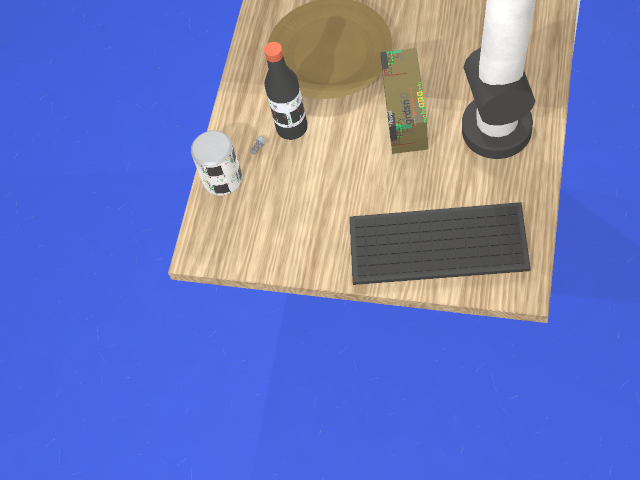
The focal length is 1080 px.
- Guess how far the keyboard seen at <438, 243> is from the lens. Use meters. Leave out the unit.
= 1.86
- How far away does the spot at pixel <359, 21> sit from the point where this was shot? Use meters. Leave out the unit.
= 2.12
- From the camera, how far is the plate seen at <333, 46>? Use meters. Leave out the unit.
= 2.11
